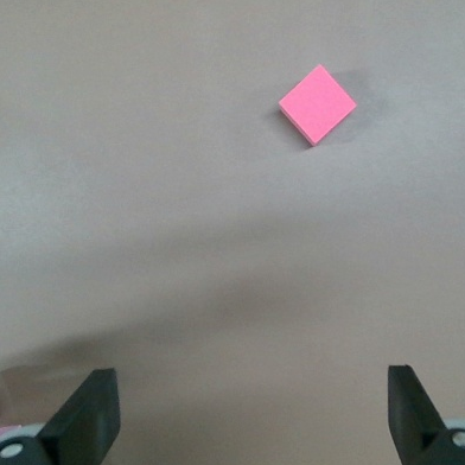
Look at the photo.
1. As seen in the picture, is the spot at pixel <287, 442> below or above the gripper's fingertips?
below
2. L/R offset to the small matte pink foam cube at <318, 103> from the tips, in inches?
right 1.9 in
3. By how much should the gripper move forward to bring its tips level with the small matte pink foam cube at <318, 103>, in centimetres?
33.4 cm
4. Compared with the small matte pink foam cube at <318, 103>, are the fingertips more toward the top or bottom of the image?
bottom
